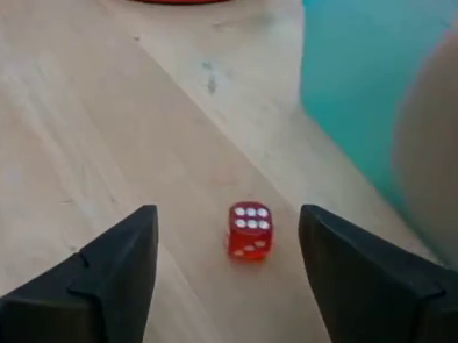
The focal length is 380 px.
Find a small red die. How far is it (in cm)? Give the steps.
Position in the image: (250, 216)
Endpoints: (250, 201), (250, 259)
Apparent span = 259 − 201 = 58 px
Real span ≈ 1.9 cm
Distance = focal length × real span ÷ apparent span = 380 × 1.9 ÷ 58 = 12.4 cm
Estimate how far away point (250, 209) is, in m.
0.122
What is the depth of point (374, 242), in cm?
8.0
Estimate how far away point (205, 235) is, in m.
0.132
